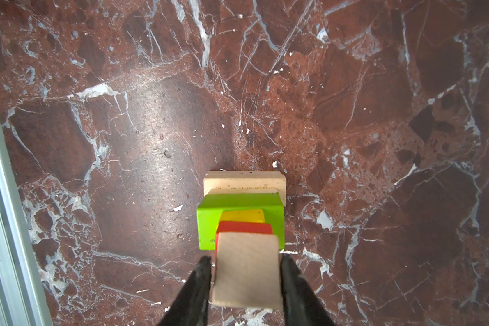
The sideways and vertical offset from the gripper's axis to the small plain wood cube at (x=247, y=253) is 3 millimetres to the right and 8 millimetres up.
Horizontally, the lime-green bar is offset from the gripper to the left.
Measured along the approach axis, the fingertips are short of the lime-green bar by 52 millimetres.
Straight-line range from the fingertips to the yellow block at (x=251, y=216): 35 millimetres.
